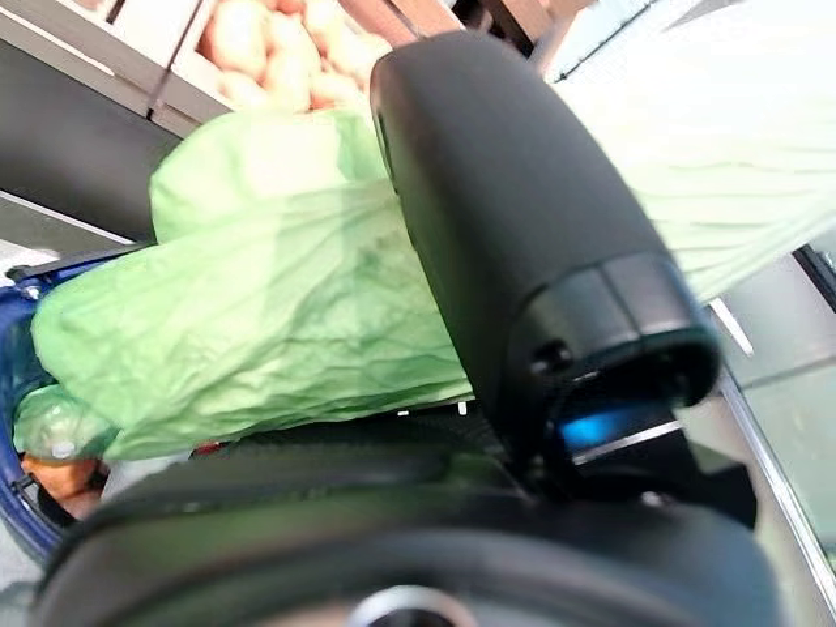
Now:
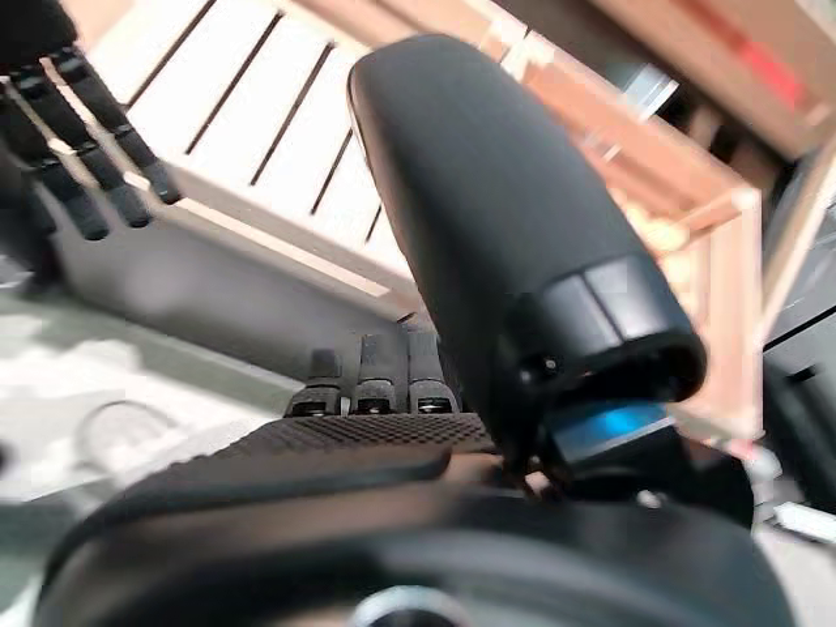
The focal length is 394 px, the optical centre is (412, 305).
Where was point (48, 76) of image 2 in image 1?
out of view
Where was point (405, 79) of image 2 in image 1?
moved
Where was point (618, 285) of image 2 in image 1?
moved
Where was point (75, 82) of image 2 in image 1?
out of view
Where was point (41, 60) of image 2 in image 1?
out of view
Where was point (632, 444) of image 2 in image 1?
on the gripper
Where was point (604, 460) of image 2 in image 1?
on the gripper
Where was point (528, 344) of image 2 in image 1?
on the gripper
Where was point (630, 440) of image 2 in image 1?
on the gripper
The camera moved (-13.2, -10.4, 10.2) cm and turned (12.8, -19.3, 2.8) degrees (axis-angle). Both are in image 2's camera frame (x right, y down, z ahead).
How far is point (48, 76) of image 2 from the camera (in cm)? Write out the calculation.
Same point in image 1: out of view, so can't triangulate
Depth ≈ 20.4 cm
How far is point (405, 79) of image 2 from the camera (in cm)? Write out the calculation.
Same point in image 1: it moved, so can't triangulate
Depth ≈ 8.5 cm
